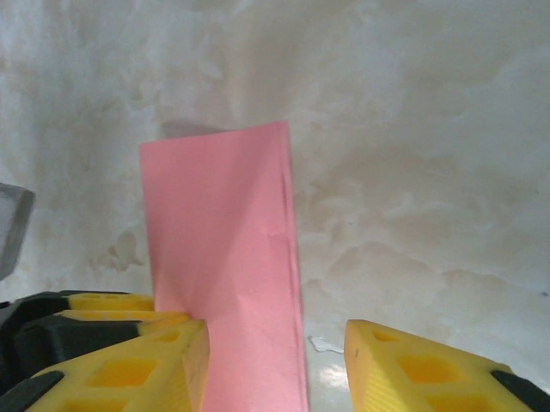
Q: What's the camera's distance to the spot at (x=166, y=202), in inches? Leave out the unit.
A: 7.9
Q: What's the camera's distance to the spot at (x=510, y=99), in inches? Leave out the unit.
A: 4.2
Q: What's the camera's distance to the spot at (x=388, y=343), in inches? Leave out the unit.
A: 2.9
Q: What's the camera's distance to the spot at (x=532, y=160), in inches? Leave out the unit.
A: 4.1
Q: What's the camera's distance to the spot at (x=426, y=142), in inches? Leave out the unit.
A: 4.8
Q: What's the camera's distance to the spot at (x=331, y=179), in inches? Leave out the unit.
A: 5.7
